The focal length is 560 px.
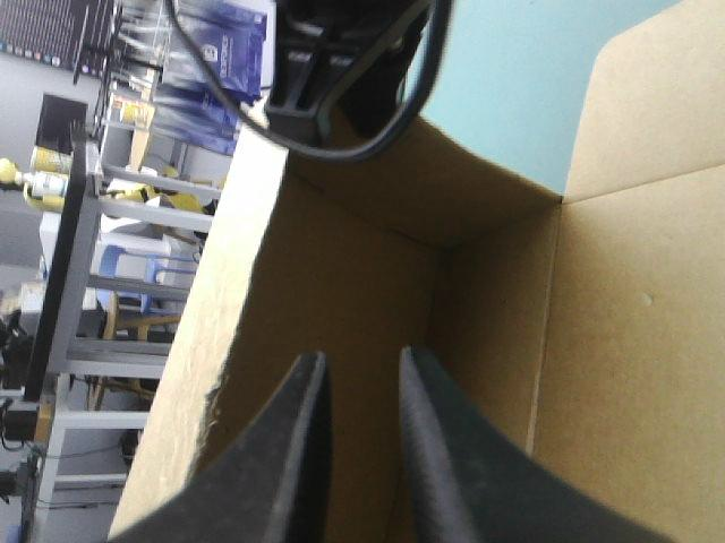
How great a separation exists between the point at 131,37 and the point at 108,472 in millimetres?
1829

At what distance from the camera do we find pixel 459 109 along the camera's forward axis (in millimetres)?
475

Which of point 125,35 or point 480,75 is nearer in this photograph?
point 480,75

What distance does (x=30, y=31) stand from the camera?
4400 millimetres

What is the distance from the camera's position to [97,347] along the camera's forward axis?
1990mm

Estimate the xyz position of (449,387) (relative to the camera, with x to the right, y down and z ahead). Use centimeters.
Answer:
(1.6, 2.5, 9.8)

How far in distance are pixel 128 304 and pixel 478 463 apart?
12.724ft

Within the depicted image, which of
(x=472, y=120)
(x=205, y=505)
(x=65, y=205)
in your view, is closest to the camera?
(x=205, y=505)

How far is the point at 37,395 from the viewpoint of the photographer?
1721 millimetres

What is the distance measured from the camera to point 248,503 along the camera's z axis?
6.6 cm

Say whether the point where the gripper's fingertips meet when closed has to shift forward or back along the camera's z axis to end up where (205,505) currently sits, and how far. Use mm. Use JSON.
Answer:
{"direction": "back", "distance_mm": 54}

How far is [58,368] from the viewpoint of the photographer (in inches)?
70.17

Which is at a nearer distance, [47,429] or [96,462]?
[47,429]

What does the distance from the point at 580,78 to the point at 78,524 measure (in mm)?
2872

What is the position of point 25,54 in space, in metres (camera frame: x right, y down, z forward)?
(-2.580, -1.471, 4.397)

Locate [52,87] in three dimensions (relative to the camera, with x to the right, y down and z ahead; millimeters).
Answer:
(-2417, -1240, 4486)

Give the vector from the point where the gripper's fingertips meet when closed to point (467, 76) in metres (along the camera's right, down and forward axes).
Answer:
(0.090, -0.172, 0.351)

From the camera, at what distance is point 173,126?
7.252 feet

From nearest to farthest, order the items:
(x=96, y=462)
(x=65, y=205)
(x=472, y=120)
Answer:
(x=472, y=120), (x=65, y=205), (x=96, y=462)

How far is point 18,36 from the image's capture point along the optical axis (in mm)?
4375

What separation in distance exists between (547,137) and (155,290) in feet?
9.44

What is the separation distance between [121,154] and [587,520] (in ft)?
13.23

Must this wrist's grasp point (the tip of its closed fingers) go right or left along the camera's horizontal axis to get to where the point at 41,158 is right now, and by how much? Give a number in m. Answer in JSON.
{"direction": "left", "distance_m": 1.292}

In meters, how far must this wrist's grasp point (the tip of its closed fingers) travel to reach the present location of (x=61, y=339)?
1.91

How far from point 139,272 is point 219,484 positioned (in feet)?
13.04

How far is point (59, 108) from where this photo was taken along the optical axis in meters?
4.36

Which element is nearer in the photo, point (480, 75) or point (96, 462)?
point (480, 75)
